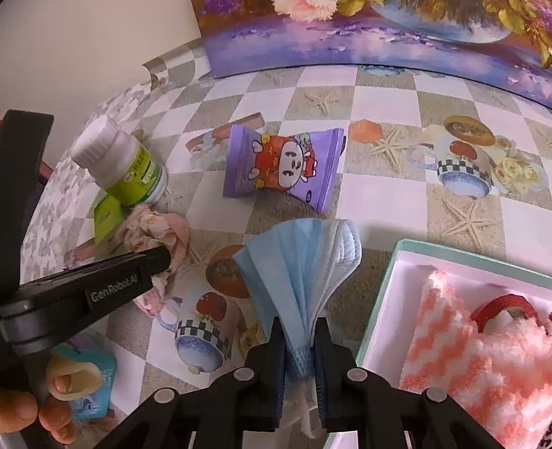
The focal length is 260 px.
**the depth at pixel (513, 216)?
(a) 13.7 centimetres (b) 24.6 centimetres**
a

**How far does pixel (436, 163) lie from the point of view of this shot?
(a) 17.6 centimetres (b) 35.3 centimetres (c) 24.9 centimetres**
a

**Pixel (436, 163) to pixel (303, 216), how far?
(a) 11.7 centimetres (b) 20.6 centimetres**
a

